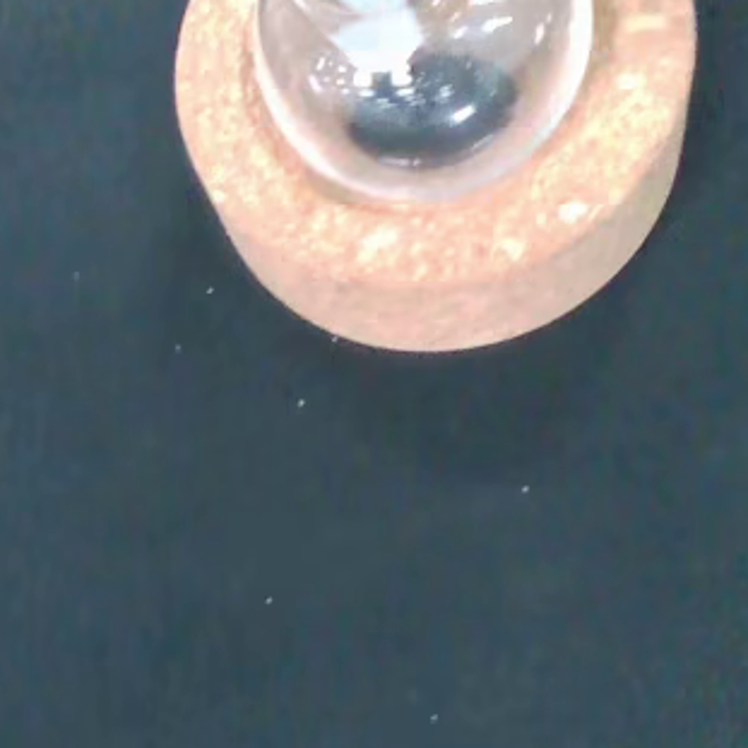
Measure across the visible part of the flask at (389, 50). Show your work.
Physical size ~ 4.8 cm
Endpoints: (256, 50), (590, 50)
Apparent size = 590 - 256 = 334 px
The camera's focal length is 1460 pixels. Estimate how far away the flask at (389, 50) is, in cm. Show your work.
Distance = focal length * physical size / apparent size = 1460 * 4.8 / 334 = 21.0 cm
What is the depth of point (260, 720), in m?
0.228
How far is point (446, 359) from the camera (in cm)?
23.7
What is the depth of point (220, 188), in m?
0.223
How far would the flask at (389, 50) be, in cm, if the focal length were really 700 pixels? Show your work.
Distance = focal length * physical size / apparent size = 700 * 4.8 / 334 = 10.1 cm
